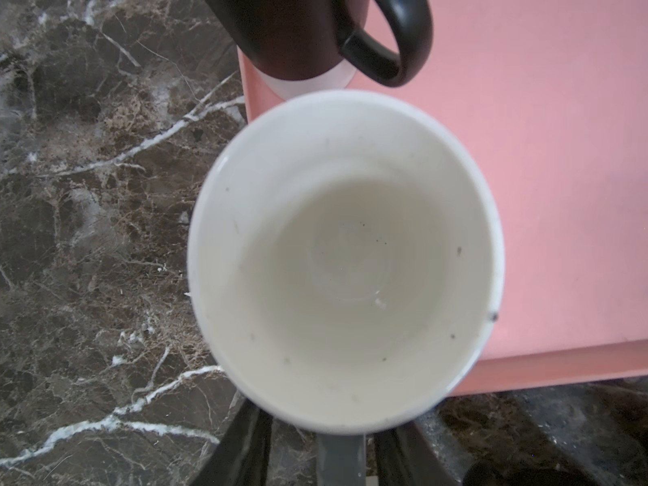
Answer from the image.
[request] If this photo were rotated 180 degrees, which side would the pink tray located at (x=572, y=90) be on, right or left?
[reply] left
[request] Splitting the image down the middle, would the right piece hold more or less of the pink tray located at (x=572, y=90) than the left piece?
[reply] more
